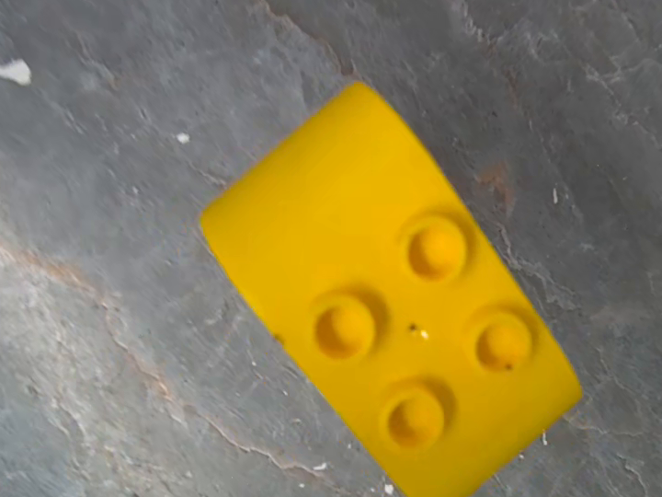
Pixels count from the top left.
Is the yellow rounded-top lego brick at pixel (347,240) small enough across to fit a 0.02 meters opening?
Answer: No
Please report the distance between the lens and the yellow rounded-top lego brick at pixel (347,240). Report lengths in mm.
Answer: 87 millimeters
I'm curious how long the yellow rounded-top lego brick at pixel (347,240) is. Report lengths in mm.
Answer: 58 millimeters
